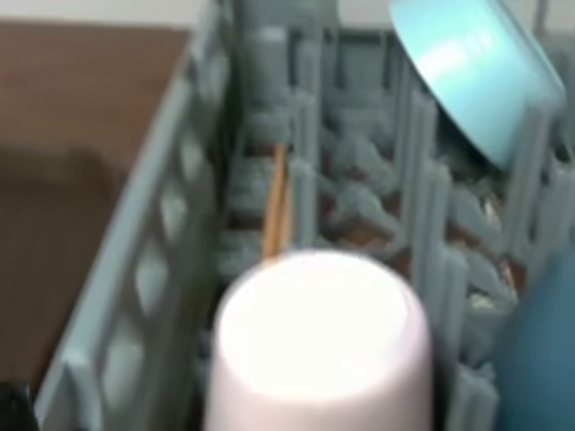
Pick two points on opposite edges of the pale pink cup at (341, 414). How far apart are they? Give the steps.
True size ≈ 5.9 cm
Edges: (206, 414), (430, 414)
Size in the image = 430 - 206 = 224 px
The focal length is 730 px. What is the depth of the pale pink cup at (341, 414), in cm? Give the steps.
Depth = focal length × true size / size in the image = 730 × 5.9 / 224 = 19.2 cm
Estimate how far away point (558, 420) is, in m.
0.200
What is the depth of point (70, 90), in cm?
50.6
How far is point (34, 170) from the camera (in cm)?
42.0
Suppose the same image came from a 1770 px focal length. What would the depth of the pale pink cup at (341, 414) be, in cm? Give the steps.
Depth = focal length × true size / size in the image = 1770 × 5.9 / 224 = 46.6 cm
